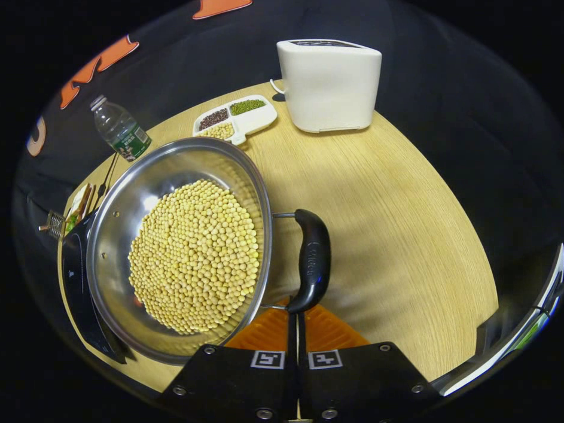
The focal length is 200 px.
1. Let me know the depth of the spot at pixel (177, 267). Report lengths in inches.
7.5
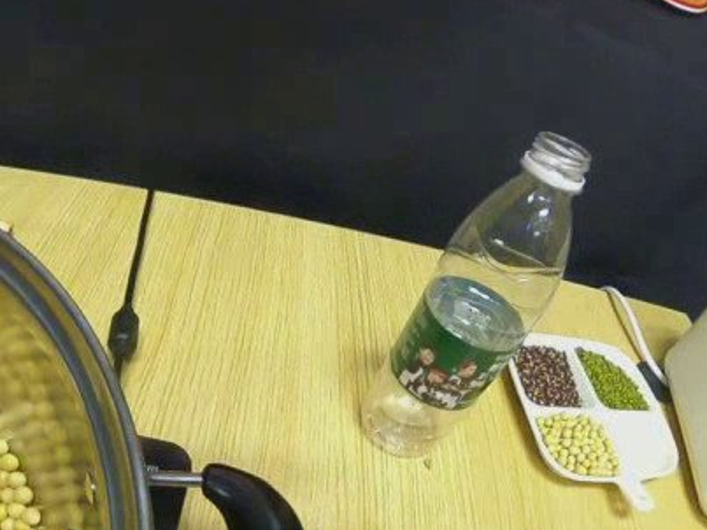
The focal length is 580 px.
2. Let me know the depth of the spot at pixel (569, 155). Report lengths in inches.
9.9
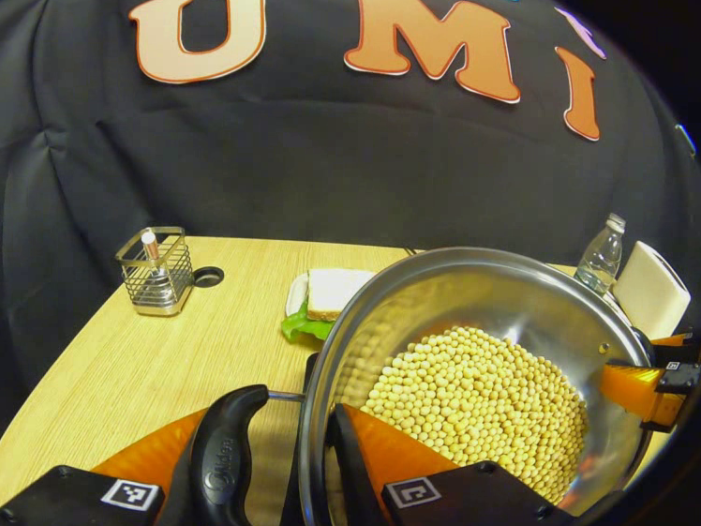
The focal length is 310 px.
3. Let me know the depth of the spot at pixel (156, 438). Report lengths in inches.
3.1
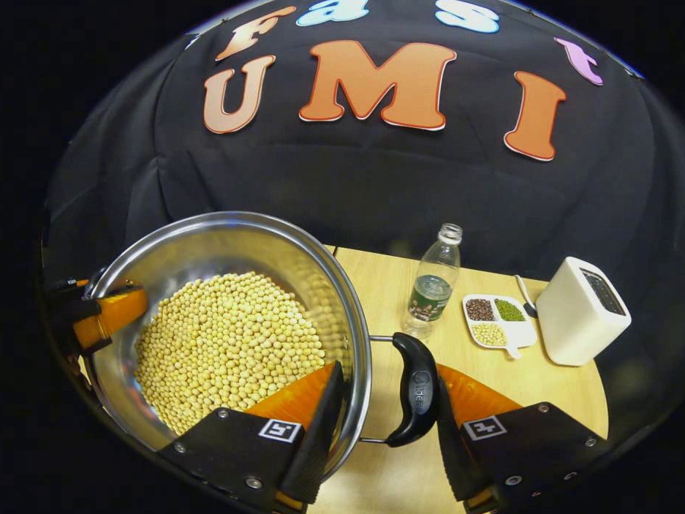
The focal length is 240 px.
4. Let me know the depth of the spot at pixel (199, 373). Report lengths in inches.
5.7
